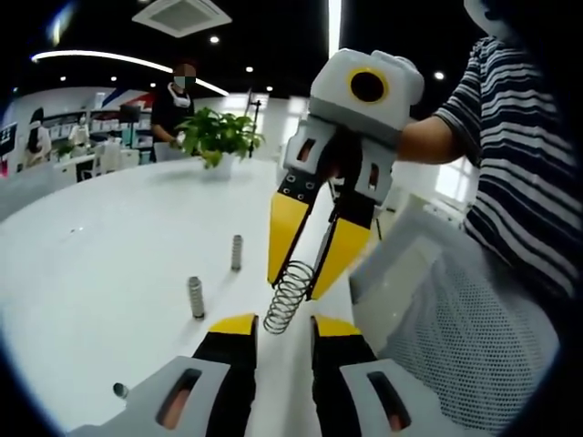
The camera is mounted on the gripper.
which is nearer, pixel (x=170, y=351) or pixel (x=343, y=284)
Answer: pixel (x=170, y=351)
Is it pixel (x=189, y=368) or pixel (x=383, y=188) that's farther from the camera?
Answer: pixel (x=383, y=188)
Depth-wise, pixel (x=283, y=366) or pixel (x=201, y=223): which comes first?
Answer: pixel (x=283, y=366)
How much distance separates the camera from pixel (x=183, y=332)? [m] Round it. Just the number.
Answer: 0.16
